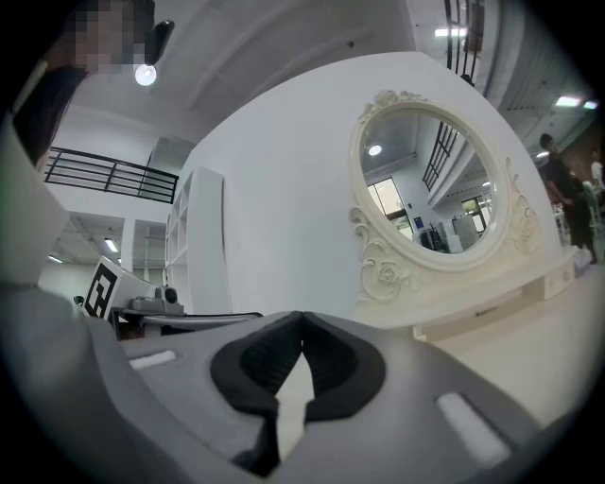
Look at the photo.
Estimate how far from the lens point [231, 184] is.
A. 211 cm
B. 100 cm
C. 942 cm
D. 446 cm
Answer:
B. 100 cm
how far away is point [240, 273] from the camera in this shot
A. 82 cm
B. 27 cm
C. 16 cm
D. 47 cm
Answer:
A. 82 cm
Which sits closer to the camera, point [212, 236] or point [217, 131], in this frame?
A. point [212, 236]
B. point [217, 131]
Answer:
A. point [212, 236]
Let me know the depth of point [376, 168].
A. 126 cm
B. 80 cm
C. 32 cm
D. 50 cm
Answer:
D. 50 cm
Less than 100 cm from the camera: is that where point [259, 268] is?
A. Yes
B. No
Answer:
A. Yes
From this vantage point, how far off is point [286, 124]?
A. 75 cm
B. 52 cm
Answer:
A. 75 cm
